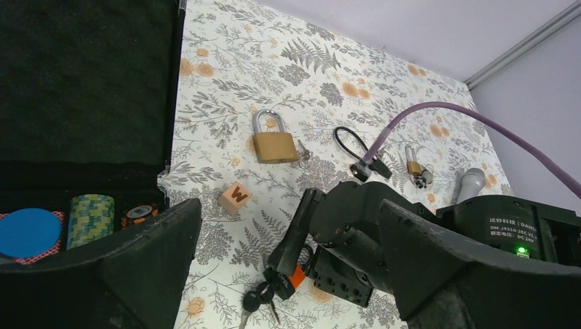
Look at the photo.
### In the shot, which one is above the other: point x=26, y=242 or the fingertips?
the fingertips

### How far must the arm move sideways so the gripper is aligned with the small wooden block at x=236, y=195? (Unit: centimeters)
left 7

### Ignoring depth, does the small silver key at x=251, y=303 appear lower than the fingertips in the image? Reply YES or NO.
YES

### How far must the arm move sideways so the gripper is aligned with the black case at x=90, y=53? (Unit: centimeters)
left 18

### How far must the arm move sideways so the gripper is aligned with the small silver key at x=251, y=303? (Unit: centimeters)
left 5

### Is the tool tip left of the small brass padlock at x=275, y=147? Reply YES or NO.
NO

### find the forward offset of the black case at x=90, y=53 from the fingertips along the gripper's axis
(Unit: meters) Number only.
0.16

